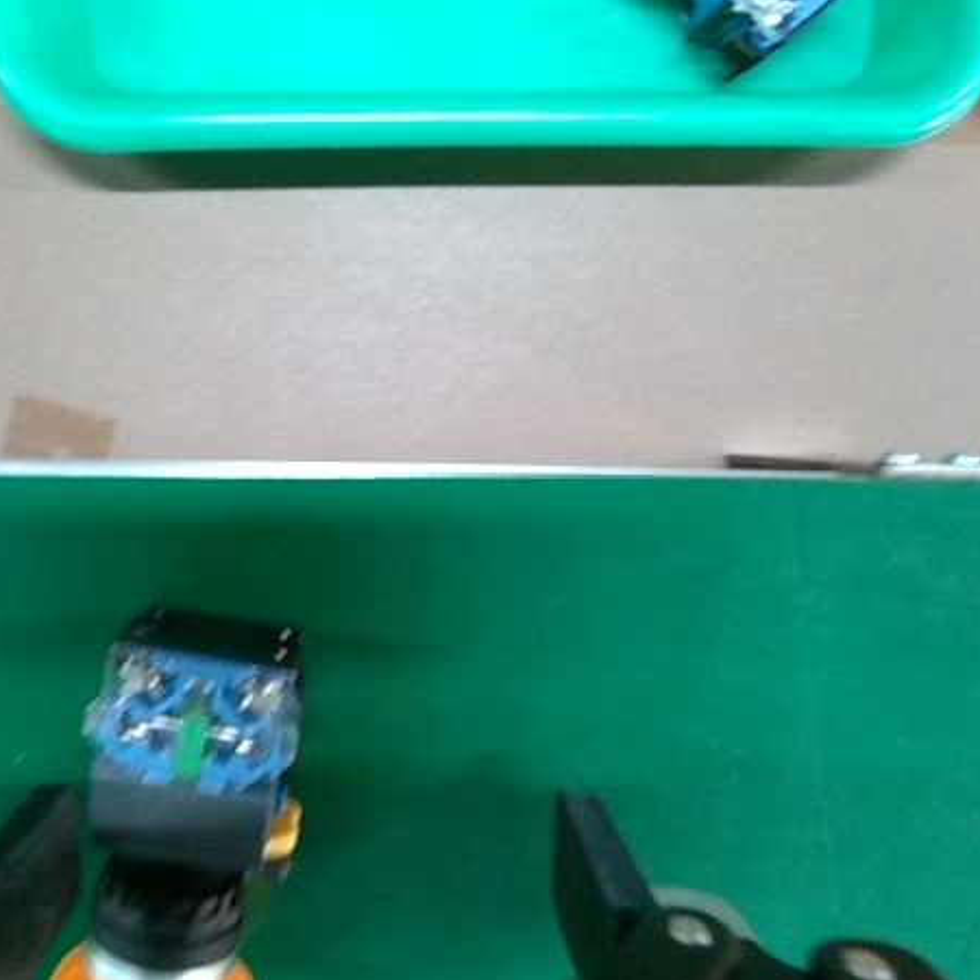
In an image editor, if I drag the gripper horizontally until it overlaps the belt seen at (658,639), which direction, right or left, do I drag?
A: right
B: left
A
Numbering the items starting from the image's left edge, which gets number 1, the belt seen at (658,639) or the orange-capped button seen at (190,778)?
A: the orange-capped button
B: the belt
A
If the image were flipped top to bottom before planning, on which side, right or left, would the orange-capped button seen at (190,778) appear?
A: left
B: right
A
